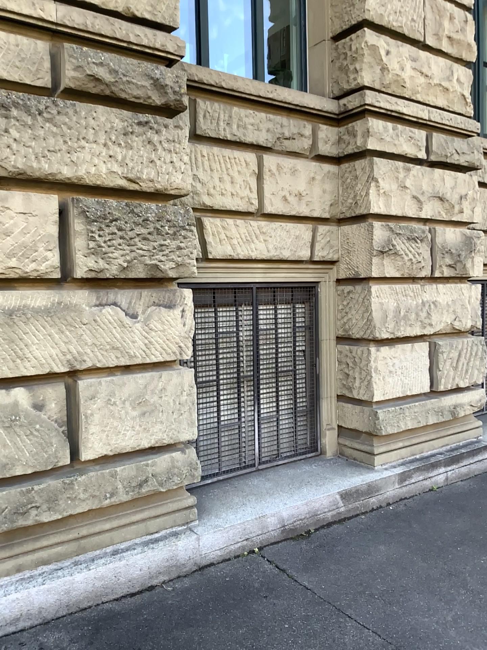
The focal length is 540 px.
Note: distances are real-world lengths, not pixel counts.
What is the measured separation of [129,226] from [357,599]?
2.42 meters

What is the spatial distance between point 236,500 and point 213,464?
58cm

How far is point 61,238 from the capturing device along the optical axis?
112 inches

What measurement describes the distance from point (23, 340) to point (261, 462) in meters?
2.44

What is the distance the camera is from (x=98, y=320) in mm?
2988

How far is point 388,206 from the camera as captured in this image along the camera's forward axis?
14.6 feet

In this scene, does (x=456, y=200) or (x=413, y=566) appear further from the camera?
(x=456, y=200)

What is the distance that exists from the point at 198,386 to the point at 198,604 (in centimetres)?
161

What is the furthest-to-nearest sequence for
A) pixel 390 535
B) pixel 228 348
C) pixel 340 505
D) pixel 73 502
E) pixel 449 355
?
pixel 449 355 > pixel 228 348 > pixel 340 505 > pixel 390 535 > pixel 73 502

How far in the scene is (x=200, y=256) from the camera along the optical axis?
375 cm

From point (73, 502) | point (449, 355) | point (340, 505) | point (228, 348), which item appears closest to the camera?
point (73, 502)

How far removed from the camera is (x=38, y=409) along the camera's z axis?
282 centimetres

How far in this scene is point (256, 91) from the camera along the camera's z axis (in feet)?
13.3

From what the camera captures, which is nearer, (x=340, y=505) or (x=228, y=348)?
(x=340, y=505)

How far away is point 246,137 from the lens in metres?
4.03

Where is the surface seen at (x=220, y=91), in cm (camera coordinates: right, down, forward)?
(-16, -164, 389)

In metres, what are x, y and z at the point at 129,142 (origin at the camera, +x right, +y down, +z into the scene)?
(-0.65, -1.00, 3.08)

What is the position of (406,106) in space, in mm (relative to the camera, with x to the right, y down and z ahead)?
(1388, -1792, 4566)

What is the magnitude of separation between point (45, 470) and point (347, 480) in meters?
2.29

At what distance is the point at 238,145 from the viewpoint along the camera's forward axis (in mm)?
4000

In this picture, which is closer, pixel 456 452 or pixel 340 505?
pixel 340 505

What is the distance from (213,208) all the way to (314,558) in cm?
243

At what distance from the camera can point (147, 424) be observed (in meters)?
3.17
